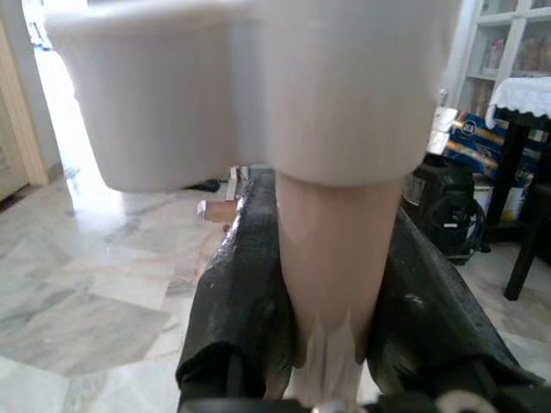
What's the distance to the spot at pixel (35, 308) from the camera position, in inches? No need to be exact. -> 45 in or so.
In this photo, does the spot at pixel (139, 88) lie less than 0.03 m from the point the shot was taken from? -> no
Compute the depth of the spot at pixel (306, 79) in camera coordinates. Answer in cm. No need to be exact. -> Approximately 7 cm.
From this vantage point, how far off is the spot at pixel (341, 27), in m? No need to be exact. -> Roughly 0.06 m from the viewpoint.
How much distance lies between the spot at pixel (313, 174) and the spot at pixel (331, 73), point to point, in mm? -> The distance is about 21 mm.
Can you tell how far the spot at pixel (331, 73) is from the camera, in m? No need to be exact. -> The camera is 0.06 m from the spot at pixel (331, 73).
